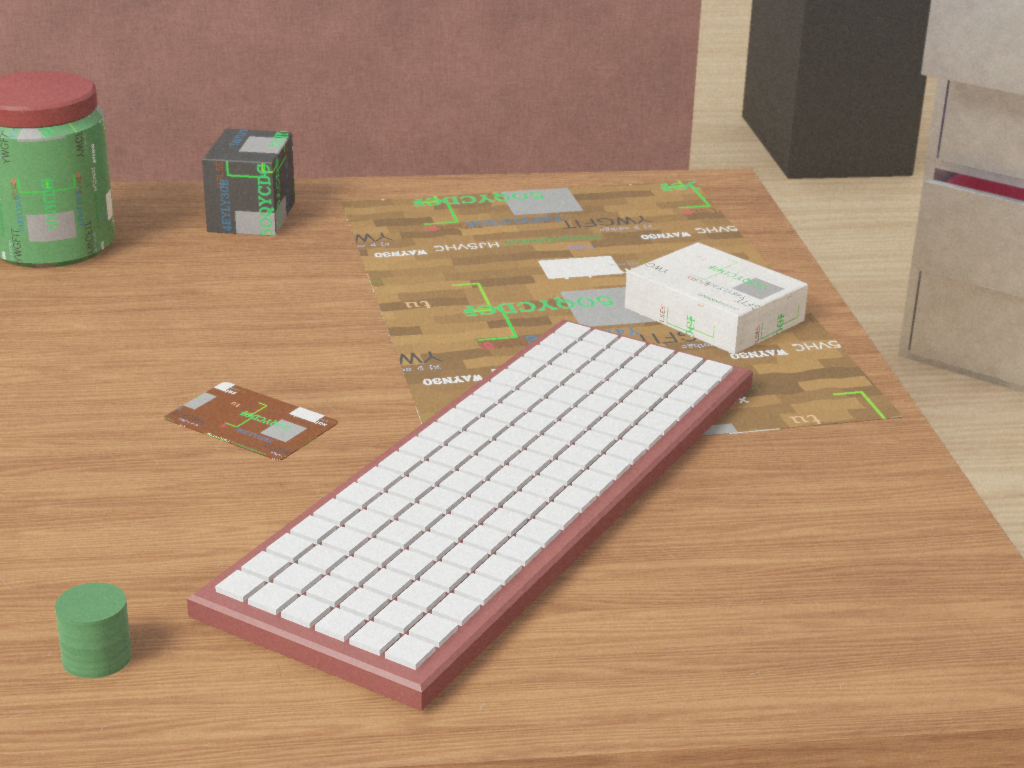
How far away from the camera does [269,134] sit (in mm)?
1218

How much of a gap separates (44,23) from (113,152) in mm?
130

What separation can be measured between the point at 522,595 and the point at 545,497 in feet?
0.267

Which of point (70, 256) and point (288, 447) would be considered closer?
point (288, 447)

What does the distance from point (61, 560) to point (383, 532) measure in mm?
159

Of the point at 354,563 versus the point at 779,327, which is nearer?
the point at 354,563

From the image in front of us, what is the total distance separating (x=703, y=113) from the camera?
3681mm

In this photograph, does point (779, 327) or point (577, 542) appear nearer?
point (577, 542)

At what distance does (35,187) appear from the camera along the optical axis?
110.2cm

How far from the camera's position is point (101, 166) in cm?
113.1

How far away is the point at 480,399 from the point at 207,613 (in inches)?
9.16

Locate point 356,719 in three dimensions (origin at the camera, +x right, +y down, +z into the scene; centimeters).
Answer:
(-6.7, 14.5, 72.2)

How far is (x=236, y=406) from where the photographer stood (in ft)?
3.170

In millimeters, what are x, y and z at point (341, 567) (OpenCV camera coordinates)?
(-81, 87, 793)

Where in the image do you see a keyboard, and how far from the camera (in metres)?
[471,512], 0.839 metres

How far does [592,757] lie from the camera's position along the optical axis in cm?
70.9

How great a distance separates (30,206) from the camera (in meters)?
1.108

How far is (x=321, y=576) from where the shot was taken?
789mm

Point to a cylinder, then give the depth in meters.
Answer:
(93,630), 0.731 meters
